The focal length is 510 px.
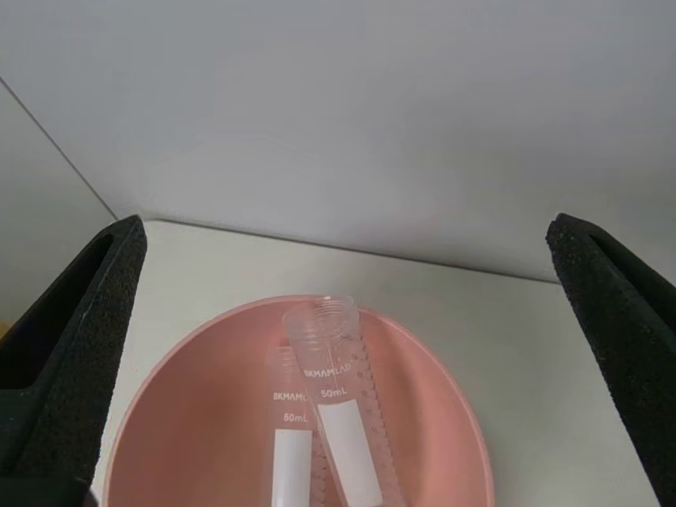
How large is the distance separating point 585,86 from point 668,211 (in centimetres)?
8.6

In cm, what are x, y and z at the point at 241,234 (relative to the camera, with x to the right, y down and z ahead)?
(-6.5, -1.3, 34.1)

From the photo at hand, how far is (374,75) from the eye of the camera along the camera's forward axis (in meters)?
0.198

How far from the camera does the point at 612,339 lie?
3.92 inches

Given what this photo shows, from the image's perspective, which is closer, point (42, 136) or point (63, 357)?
point (63, 357)

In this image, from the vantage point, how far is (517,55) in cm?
17.7

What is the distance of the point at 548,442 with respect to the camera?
268 mm

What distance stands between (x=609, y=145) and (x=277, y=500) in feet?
0.661

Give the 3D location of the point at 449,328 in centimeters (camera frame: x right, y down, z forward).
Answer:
(6.4, 4.3, 30.0)

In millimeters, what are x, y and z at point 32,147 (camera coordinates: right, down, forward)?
(-185, -64, 297)

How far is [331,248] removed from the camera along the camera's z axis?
33.1cm

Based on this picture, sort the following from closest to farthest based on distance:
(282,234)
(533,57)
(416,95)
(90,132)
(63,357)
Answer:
(63,357), (533,57), (416,95), (90,132), (282,234)

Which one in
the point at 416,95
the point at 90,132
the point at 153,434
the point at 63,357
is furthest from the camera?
the point at 90,132

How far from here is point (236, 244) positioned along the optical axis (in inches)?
13.33

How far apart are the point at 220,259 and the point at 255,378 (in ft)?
0.335

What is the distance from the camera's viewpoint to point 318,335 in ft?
0.808

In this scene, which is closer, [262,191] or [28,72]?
[28,72]

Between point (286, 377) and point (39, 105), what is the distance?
0.191 m

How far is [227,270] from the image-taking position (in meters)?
0.331

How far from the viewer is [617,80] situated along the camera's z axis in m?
0.178

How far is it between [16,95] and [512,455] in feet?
1.041

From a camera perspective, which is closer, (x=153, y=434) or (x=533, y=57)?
(x=533, y=57)

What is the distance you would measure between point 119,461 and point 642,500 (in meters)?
0.242
